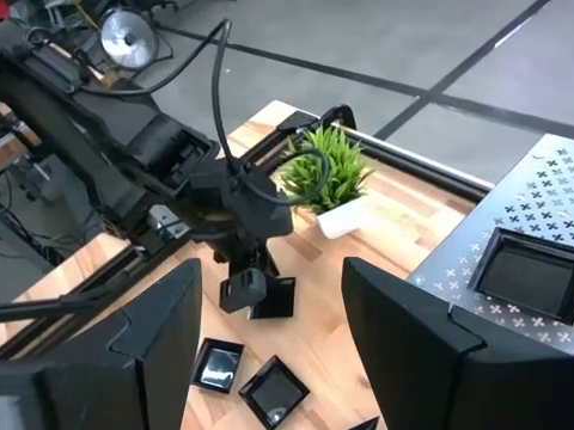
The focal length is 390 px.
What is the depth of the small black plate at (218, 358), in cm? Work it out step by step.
Physical size: about 6.0 cm
Edge pixels: (209, 388), (224, 340)
Size in the image = sqrt((224 - 209)^2 + (388 - 340)^2) = 50 px
Depth = focal length * physical size / size in the image = 390 * 6.0 / 50 = 46.8 cm
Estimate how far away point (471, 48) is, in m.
2.13
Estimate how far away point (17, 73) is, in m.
0.41
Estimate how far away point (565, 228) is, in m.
0.30
